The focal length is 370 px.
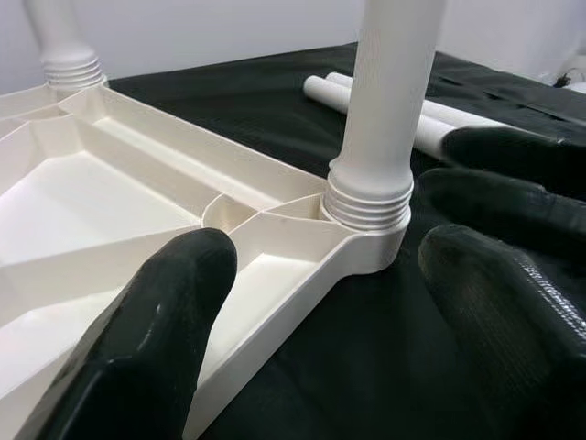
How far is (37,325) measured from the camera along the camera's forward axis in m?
0.178

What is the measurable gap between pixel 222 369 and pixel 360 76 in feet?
0.471

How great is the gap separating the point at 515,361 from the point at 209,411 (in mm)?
125

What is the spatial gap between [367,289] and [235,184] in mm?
130

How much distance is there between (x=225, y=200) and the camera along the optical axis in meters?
0.230

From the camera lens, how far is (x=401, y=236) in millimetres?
220

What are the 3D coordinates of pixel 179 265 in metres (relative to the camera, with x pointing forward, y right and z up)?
(0.075, -0.023, -0.009)

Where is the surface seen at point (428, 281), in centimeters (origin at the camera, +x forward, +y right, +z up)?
(10.0, 3.6, -1.6)

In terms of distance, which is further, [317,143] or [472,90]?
[472,90]

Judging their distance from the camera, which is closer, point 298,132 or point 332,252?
point 332,252

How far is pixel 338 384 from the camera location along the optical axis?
0.171m

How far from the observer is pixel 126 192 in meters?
0.277

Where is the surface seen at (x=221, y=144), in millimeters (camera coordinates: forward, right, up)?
(283, -55, 58)

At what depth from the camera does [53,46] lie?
13.33 inches

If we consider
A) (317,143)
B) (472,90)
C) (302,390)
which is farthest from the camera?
(472,90)

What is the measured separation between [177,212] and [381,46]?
0.551 feet

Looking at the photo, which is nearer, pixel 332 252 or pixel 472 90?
pixel 332 252

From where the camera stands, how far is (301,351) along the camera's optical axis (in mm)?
184

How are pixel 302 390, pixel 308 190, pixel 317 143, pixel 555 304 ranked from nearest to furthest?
pixel 555 304 < pixel 302 390 < pixel 308 190 < pixel 317 143

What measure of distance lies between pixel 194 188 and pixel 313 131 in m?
0.173

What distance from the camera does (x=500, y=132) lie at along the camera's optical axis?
0.572 ft

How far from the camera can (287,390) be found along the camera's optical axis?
16.9 centimetres
